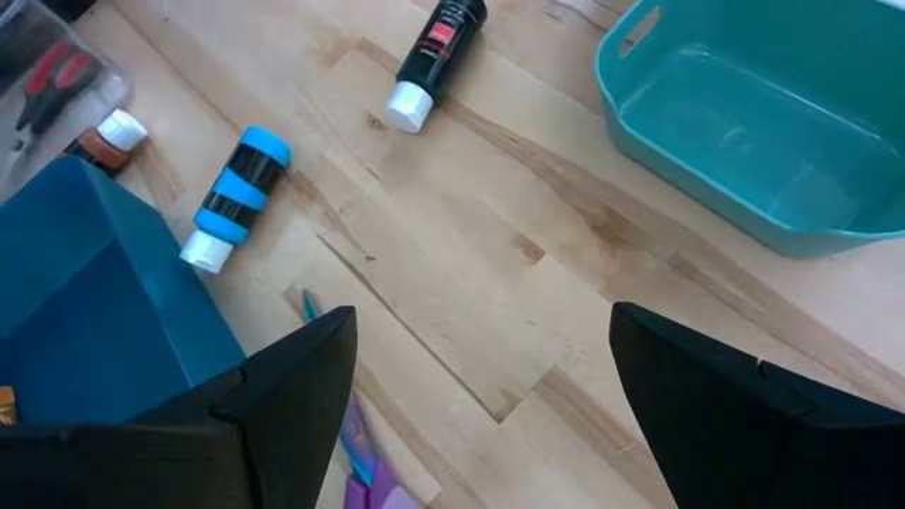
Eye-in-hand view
For the TCP to aim directly at the small teal bin at column 755, row 86, the required in-plane correction is 164 mm right and 52 mm up.
With respect to the fingers, the blue paint bottle at column 231, row 209 is located on the left.
The forward offset of the black bottle at column 457, row 20 from the gripper's fingertips along the approach axis is 237 mm.
Lining up the fingers on the black bottle at column 457, row 20 means moving them 6 mm left and 91 mm up.
The blue paint bottle at column 231, row 209 lies ahead of the gripper tips, along the gripper axis, by 193 mm.
The distance between the lens and the small teal bin at column 755, row 86 is 261 mm.
